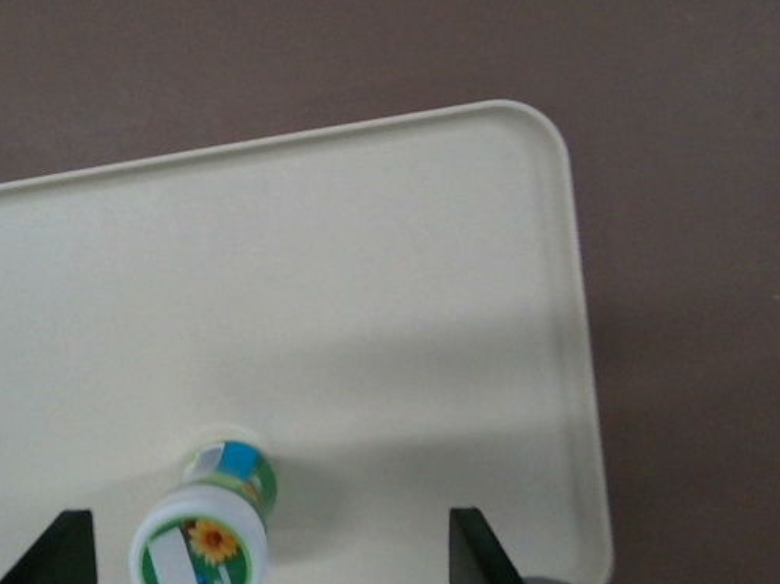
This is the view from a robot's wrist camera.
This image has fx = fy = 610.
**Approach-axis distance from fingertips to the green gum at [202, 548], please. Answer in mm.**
79

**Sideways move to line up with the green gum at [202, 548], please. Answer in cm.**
3.5 left

